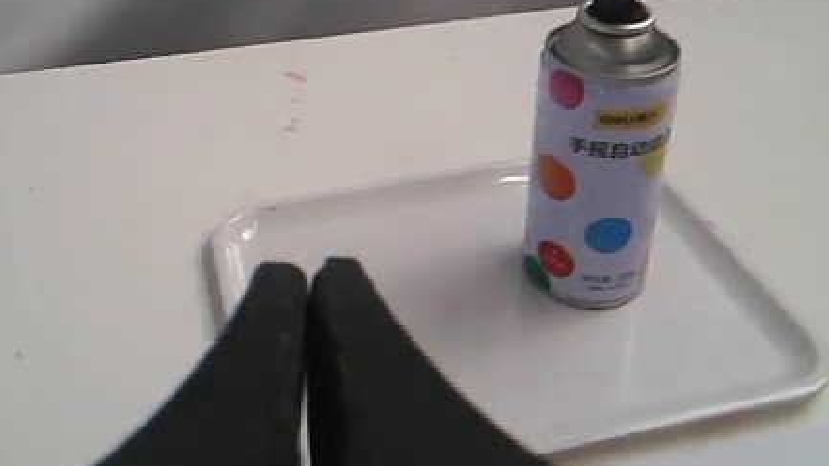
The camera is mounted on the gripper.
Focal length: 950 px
1. Tell me the sideways distance I'd have to cover to line up with the spray can. In centimetres, please. Return JSON. Count left as positive.
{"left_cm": -13.7}
2. How far should the end effector advance along its axis to be level with the spray can? In centimetres, please. Return JSON.
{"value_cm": 29.7}
3. would 13cm of forward travel leave the gripper short of the white rimmed tray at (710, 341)
Return JSON.
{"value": true}
